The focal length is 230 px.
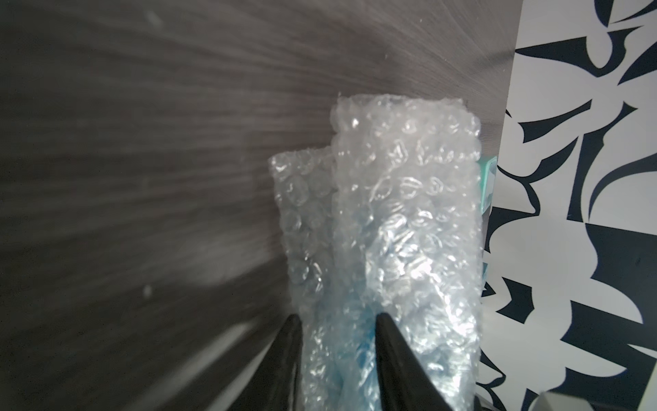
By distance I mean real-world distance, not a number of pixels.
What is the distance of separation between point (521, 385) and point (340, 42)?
0.88m

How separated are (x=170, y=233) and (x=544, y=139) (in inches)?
25.86

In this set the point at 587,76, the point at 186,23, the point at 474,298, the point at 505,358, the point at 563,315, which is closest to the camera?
the point at 186,23

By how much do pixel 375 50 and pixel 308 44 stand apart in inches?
1.73

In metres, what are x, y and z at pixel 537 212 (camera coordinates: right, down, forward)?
(0.457, 0.028, 0.512)

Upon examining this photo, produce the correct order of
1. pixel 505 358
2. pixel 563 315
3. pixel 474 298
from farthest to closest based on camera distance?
pixel 505 358 → pixel 563 315 → pixel 474 298

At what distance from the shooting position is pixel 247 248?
79mm

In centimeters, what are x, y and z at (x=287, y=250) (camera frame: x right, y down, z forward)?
(-1.8, 1.9, 8.9)

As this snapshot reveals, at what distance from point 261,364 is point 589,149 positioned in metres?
0.66

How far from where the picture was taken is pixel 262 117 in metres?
0.07

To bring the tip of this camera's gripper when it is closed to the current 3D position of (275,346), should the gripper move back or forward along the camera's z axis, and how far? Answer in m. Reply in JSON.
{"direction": "back", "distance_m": 0.020}

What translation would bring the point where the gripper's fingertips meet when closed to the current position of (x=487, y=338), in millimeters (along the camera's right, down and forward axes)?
(427, 309, 538)

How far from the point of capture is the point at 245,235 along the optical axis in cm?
7.7

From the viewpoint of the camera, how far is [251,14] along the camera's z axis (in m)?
0.07

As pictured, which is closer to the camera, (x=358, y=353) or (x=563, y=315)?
(x=358, y=353)

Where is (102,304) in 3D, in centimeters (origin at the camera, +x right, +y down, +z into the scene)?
(-5.3, 2.3, 5.3)

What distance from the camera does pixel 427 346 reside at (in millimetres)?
92

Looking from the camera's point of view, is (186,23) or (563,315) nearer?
(186,23)

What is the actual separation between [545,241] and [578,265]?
2.69 inches

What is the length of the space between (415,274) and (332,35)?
0.09 metres

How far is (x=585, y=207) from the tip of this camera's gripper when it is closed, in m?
0.63

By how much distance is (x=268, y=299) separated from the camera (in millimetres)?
89

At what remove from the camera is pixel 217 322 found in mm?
75

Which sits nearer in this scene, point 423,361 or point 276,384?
point 276,384

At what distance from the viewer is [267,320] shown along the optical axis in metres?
0.09

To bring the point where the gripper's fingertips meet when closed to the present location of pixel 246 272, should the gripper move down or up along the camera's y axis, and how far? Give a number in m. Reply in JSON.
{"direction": "up", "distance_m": 0.027}

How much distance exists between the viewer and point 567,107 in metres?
0.45
